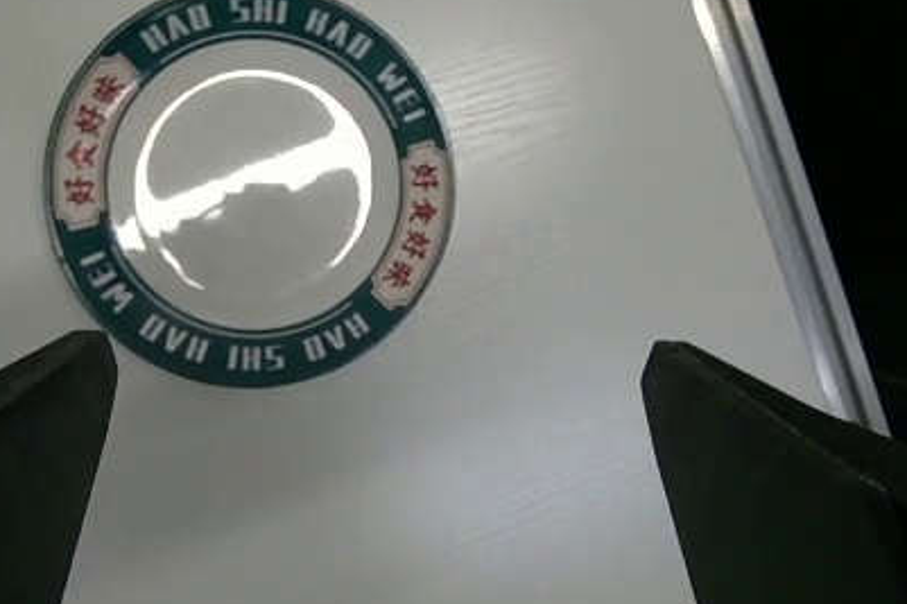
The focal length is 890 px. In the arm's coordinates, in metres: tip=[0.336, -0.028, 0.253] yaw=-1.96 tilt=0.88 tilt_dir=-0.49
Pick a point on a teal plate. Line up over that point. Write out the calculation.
Teal plate: pixel (245, 186)
Going straight down, the gripper lands at: (309, 287)
Offset right in the image ~ -0.029 m
Offset up in the image ~ 0.047 m
Image right, in the arm's axes = (cos(yaw), sin(yaw)) = (cos(-1.96), sin(-1.96)) = (-0.379, -0.925)
Image up, in the arm's axes = (-sin(yaw), cos(yaw)) = (0.925, -0.379)
Move = offset right * image right + offset up * image up = -0.029 * (-0.379, -0.925) + 0.047 * (0.925, -0.379) = (0.054, 0.009) m
Target = tip + move = (0.336, -0.028) + (0.054, 0.009) = (0.390, -0.019) m
Distance to move = sqrt(0.054**2 + 0.009**2) = 0.055 m
Lined up to begin with (within 0.02 m)? 0.055 >= 0.02, so no
